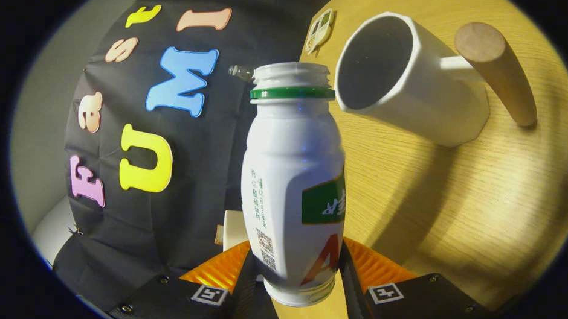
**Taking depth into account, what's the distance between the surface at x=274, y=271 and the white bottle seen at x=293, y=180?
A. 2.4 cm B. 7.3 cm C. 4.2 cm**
B.

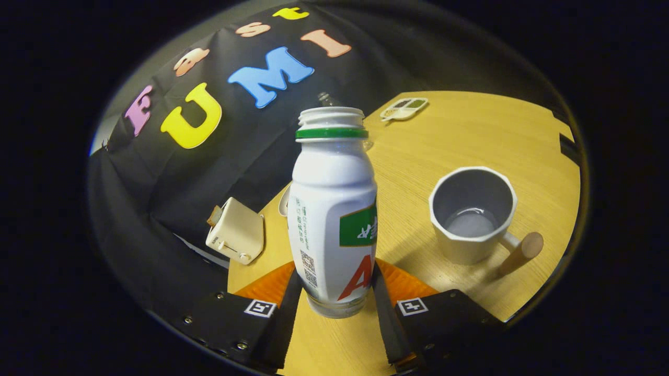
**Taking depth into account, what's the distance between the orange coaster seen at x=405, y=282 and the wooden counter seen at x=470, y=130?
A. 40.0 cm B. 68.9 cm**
A.

